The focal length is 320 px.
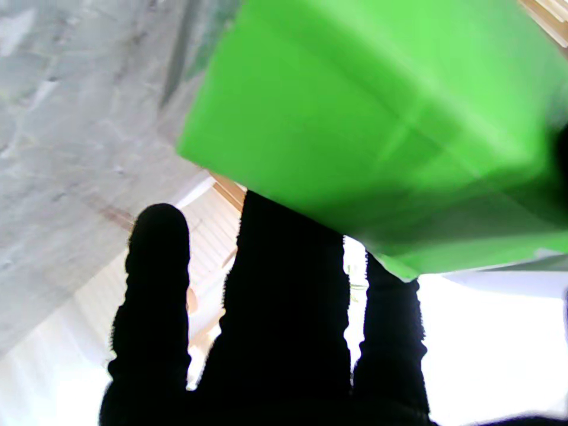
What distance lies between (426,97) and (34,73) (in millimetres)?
129

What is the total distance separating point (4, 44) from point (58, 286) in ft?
1.210

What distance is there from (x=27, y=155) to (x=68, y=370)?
463 mm

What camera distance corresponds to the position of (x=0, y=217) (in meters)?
0.177

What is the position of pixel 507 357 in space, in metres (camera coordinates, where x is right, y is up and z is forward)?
(0.300, -0.193, 0.406)

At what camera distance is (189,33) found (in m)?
0.158

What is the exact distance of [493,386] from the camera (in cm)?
40.7

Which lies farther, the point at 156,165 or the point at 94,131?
the point at 156,165

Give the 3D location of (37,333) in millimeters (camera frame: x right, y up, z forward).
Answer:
(-358, -177, 496)

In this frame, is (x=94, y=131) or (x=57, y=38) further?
(x=94, y=131)

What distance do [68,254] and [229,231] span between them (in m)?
0.214

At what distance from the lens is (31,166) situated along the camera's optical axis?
0.523 ft

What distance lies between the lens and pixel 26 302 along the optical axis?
34.7 centimetres

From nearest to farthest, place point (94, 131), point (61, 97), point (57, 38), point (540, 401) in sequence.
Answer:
1. point (57, 38)
2. point (61, 97)
3. point (94, 131)
4. point (540, 401)

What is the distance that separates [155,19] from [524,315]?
51.0 centimetres

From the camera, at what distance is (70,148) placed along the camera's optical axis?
0.169 metres

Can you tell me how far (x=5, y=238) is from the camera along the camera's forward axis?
19.9cm

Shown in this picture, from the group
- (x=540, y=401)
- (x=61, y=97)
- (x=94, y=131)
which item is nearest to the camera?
(x=61, y=97)

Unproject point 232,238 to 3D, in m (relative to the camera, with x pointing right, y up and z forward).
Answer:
(-0.076, -0.038, 0.493)

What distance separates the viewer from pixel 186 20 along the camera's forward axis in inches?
5.83

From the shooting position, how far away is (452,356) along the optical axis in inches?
16.52

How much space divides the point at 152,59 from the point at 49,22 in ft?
0.180

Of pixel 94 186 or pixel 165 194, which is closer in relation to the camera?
pixel 94 186
